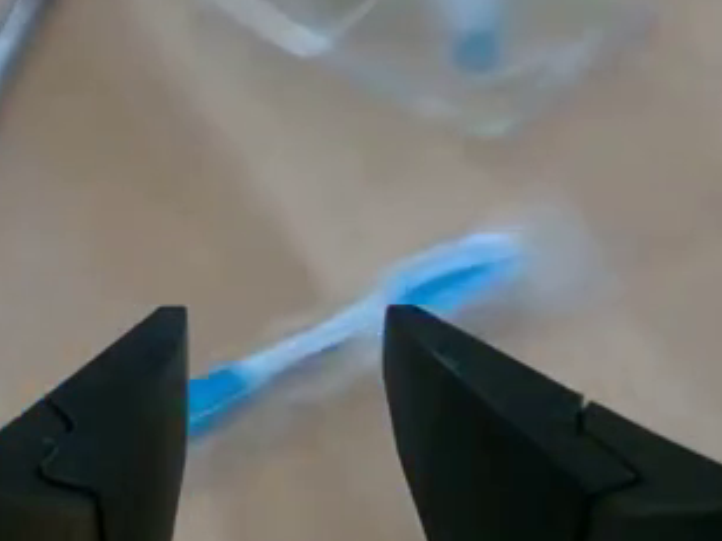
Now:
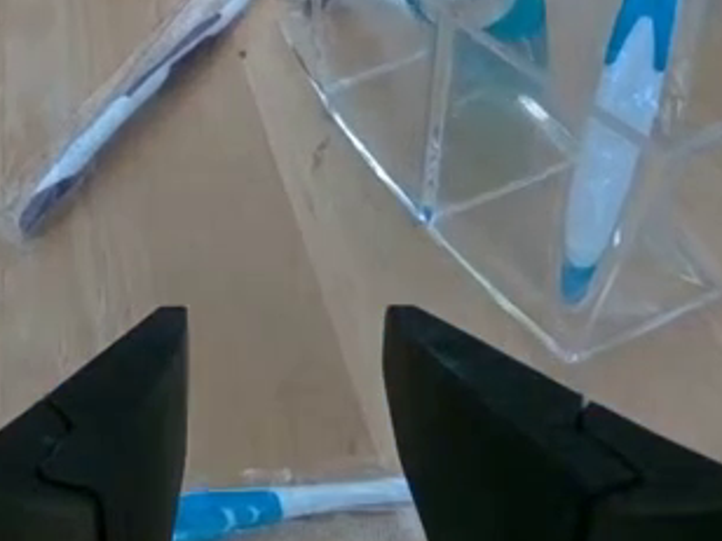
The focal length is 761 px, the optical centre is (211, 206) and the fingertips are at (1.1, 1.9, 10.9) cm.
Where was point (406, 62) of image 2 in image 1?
out of view
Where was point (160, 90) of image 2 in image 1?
[34, 17]
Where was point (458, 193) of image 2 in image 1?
[342, 7]
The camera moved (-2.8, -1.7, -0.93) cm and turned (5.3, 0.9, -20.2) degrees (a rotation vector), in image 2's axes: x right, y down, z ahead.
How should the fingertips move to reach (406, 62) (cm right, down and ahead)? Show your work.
Match in image 1: out of view, so can't triangulate
Depth by eye ≈ 28.0 cm
Right of the camera = (x − centre x) × depth / focal length = (406 − 211) × 28.0 / 761 = 7.2 cm
Down from the camera = (y − centre y) × depth / focal length = (62 − 206) × 28.0 / 761 = -5.3 cm
Offset = (right, down, depth) − fingertips = (7.2, -5.3, 28.0) − (1.1, 1.9, 10.9) = (6.1, -7.2, 17.1) cm
Between the fingers? no
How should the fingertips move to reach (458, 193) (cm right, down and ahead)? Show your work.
Match in image 1: (342, 7)
Lens distortion: small
Without the rotation = (342, 7) rotated by (-5.3, -0.9, 20.2) degrees = (375, 134)
Parallax in x = 375 − 458 = -83 px
Pixels from centre = 375 − 211 = 164 px
Depth = (focal length × move right − pixels from centre × move ahead) / parallax = (761 × (-2.8) − 164 × (-0.93)) / (-83) = (-2130.8 − (-152.52)) / (-83) = -1978.28 / (-83) = 23.8 cm
Right of the camera = (x − centre x) × depth / focal length = (458 − 211) × 23.8 / 761 = 7.7 cm
Down from the camera = (y − centre y) × depth / focal length = (193 − 206) × 23.8 / 761 = -0.4 cm
Offset = (right, down, depth) − fingertips = (7.7, -0.4, 23.8) − (1.1, 1.9, 10.9) = (6.6, -2.3, 12.9) cm
Between the fingers? no
